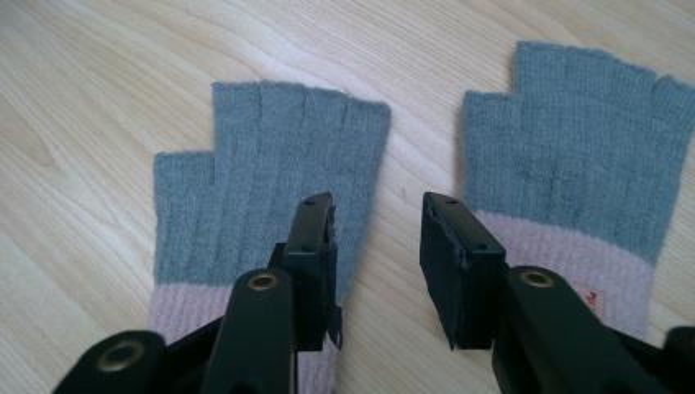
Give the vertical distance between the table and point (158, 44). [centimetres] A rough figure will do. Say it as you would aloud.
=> zero centimetres
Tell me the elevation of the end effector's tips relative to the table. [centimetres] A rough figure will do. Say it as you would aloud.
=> six centimetres
